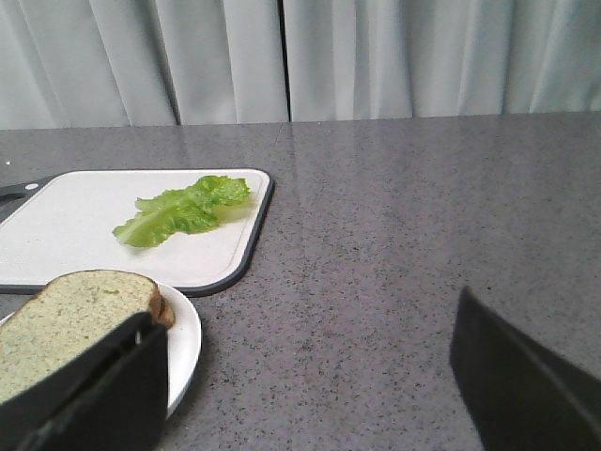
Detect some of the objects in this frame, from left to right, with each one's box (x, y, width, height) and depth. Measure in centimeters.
1. white cutting board: [0, 169, 273, 126]; 53.1 cm
2. brown bread slice: [0, 270, 175, 133]; 35.4 cm
3. green lettuce leaf: [113, 176, 137, 71]; 51.0 cm
4. white plate: [158, 283, 44, 135]; 36.5 cm

